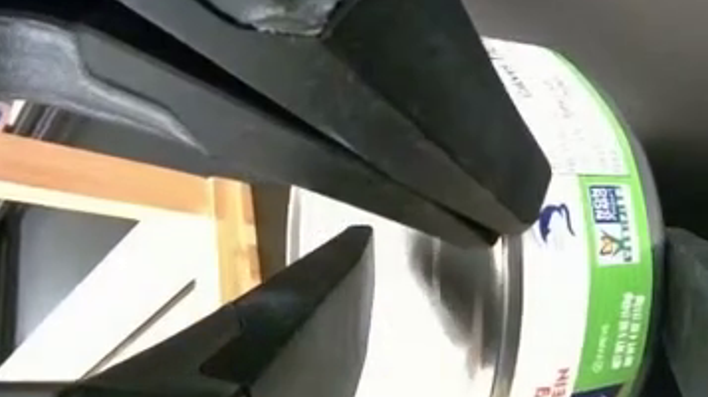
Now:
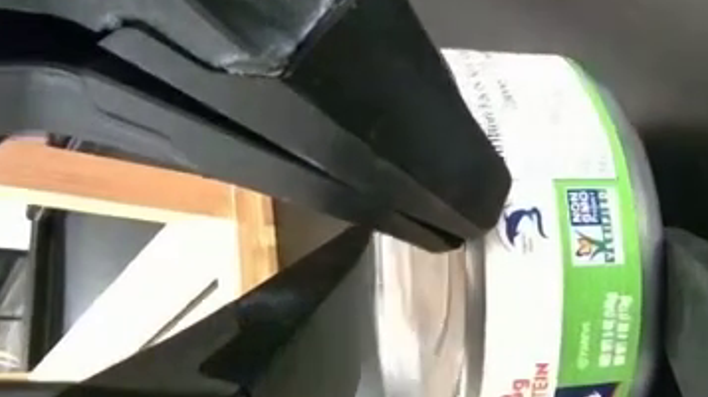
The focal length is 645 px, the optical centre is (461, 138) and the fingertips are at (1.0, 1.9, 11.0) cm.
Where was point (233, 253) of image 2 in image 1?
[211, 252]
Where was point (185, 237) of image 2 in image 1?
[160, 235]
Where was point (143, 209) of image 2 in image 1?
[113, 204]
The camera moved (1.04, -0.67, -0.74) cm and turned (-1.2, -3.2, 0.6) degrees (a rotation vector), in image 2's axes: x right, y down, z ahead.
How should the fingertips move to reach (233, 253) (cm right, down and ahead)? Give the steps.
Same point in image 1: (211, 252)
Lens distortion: small
Corrected for the turn = (211, 252) rotated by (1.2, 3.2, -0.6) degrees = (253, 238)
Parallax in x = 253 - 233 = 20 px
Pixels from centre = 253 - 461 = -208 px
Depth = (focal length × move right - pixels from centre × move ahead) / parallax = (645 × 1.04 - (-208) × (-0.74)) / 20 = (670.8 - 153.92) / 20 = 516.88 / 20 = 25.8 cm
Right of the camera = (x - centre x) × depth / focal length = (233 - 461) × 25.8 / 645 = -9.1 cm
Down from the camera = (y - centre y) × depth / focal length = (253 - 138) × 25.8 / 645 = 4.6 cm
Offset = (right, down, depth) - fingertips = (-9.1, 4.6, 25.8) - (1.0, 1.9, 11.0) = (-10.1, 2.7, 14.8) cm
Would closing now pinch that exact spot? no
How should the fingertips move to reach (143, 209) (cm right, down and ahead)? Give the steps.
Same point in image 1: (113, 204)
Lens distortion: small
Corrected for the turn = (113, 204) rotated by (1.2, 3.2, -0.6) degrees = (159, 192)
Parallax in y = 192 - 209 = -17 px
Pixels from centre = 192 - 138 = 54 px
Depth = (focal length × move down - pixels from centre × move ahead) / parallax = (645 × (-0.67) - 54 × (-0.74)) / (-17) = (-432.15 - (-39.96)) / (-17) = -392.19 / (-17) = 23.1 cm
Right of the camera = (x - centre x) × depth / focal length = (143 - 461) × 23.1 / 645 = -11.4 cm
Down from the camera = (y - centre y) × depth / focal length = (209 - 138) × 23.1 / 645 = 2.5 cm
Offset = (right, down, depth) - fingertips = (-11.4, 2.5, 23.1) - (1.0, 1.9, 11.0) = (-12.4, 0.6, 12.1) cm
Would closing now pinch that exact spot? no
